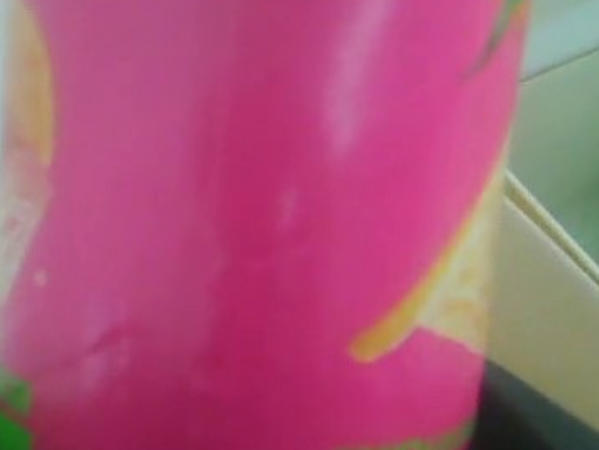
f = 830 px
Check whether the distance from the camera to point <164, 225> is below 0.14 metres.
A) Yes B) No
A

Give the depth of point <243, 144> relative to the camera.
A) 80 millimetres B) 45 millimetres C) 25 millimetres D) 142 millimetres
A

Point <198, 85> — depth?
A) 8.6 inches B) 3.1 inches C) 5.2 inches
B

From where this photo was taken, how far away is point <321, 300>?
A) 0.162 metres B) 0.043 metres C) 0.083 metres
C

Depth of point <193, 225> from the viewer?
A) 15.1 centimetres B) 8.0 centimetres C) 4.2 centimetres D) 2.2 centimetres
B

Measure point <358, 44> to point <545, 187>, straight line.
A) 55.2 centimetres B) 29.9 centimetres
B

